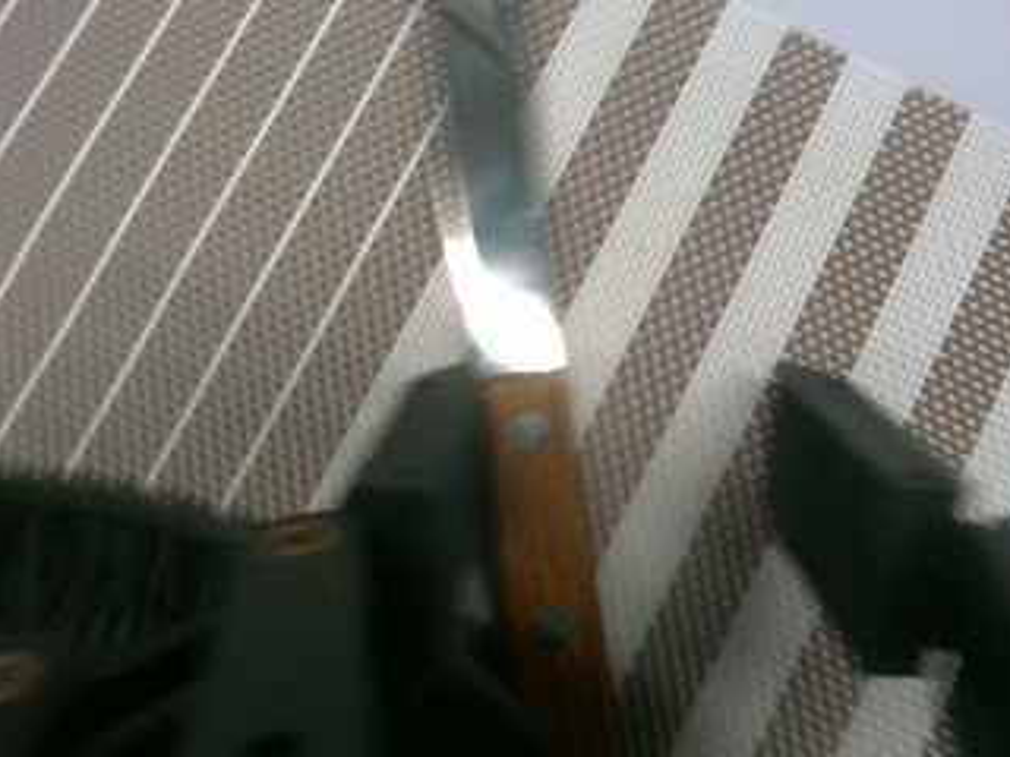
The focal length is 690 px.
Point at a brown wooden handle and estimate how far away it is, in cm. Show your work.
Location: (544, 547)
Endpoints: (504, 572), (595, 560)
Span in the image = sqrt((595 - 504)^2 + (572 - 560)^2) = 92 px
True span: about 1.3 cm
Depth = focal length * true span / span in the image = 690 * 1.3 / 92 = 9.8 cm
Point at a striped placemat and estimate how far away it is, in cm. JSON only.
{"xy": [175, 313], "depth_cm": 11.2}
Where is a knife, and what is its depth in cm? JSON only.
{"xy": [490, 209], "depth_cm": 11.3}
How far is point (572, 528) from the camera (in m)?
0.093
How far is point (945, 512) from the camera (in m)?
0.066
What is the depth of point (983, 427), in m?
0.109
